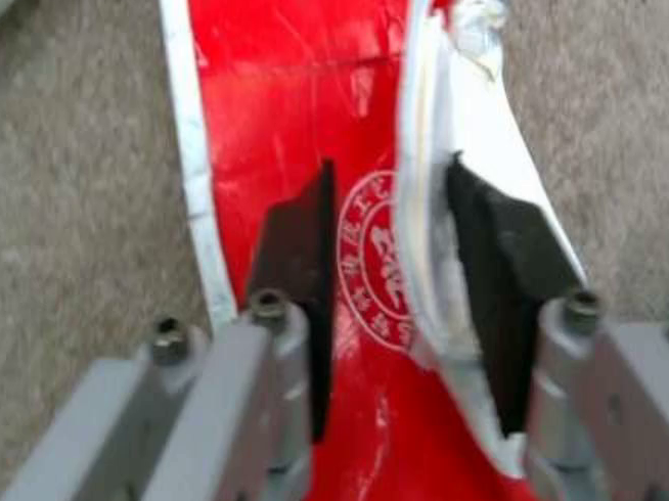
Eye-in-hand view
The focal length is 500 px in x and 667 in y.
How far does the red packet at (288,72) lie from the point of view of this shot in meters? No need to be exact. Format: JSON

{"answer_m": 0.15}

